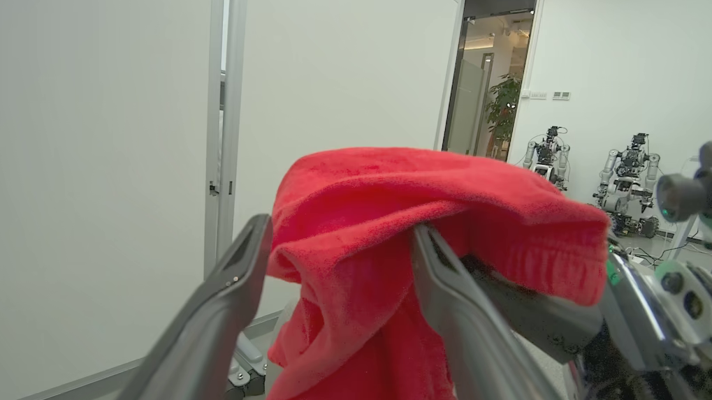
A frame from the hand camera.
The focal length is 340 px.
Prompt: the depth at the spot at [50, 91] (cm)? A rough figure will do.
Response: Estimated at 54 centimeters.

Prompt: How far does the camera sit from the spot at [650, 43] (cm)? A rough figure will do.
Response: Roughly 328 centimeters.

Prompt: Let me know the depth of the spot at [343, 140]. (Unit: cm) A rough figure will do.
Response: The spot at [343, 140] sits about 111 centimeters away.

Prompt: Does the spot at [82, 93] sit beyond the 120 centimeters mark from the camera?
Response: No.

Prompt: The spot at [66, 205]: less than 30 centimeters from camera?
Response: No.

